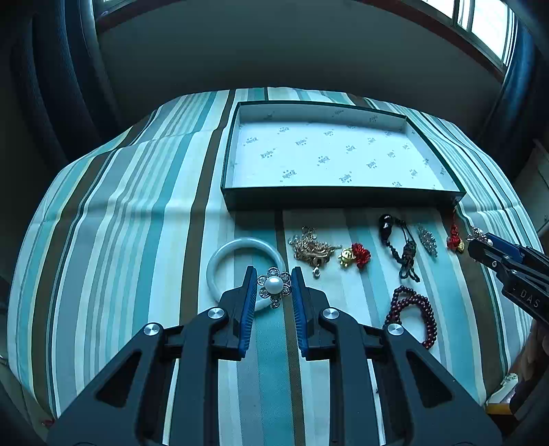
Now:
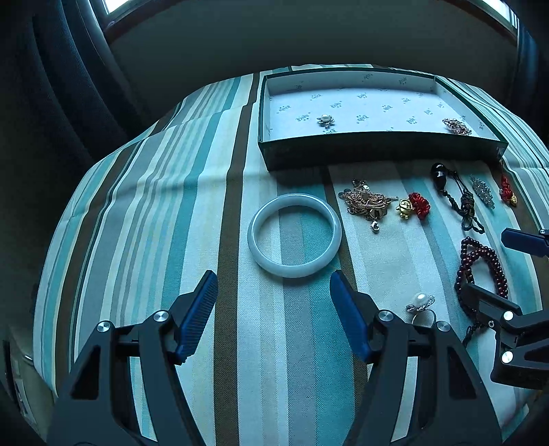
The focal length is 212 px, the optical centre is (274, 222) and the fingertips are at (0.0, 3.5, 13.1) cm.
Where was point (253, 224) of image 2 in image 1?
[211, 262]
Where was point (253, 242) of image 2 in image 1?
[210, 279]
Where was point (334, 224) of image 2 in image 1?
[279, 269]
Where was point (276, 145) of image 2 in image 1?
[236, 192]
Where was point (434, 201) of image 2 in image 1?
[376, 250]
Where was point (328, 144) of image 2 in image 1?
[284, 193]
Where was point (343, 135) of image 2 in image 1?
[297, 187]
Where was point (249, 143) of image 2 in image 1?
[214, 176]
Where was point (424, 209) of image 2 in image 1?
[363, 259]
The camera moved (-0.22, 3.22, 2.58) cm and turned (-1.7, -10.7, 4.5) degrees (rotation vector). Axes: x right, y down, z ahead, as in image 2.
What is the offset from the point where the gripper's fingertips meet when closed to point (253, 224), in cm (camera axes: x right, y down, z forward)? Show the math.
Same point in image 1: (211, 262)
Lens distortion: too large to triangulate
Depth by eye ≈ 15.8 cm
Right of the camera = (x − centre x) × depth / focal length = (253 − 274) × 15.8 / 212 = -1.6 cm
Down from the camera = (y − centre y) × depth / focal length = (224 − 222) × 15.8 / 212 = 0.1 cm
From the fingertips = (right, down, depth) − fingertips = (-1.6, 0.1, 15.8) − (0.0, 3.5, 13.1) = (-1.6, -3.4, 2.7) cm
Between the fingers? no
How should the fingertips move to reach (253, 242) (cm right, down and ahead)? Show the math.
Same point in image 1: (210, 279)
Lens distortion: too large to triangulate
Depth by eye ≈ 14.9 cm
Right of the camera = (x − centre x) × depth / focal length = (253 − 274) × 14.9 / 212 = -1.5 cm
Down from the camera = (y − centre y) × depth / focal length = (242 − 222) × 14.9 / 212 = 1.4 cm
From the fingertips = (right, down, depth) − fingertips = (-1.5, 1.4, 14.9) − (0.0, 3.5, 13.1) = (-1.5, -2.1, 1.8) cm
Between the fingers? no
